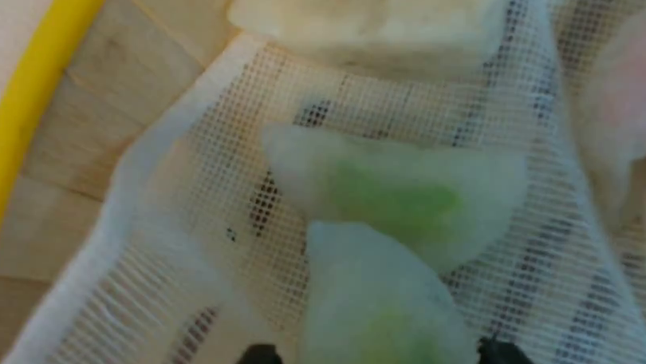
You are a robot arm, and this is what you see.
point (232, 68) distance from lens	14.3 cm
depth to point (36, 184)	12.2 cm
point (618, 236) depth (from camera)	12.5 cm
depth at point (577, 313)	12.4 cm
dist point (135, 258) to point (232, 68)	4.3 cm
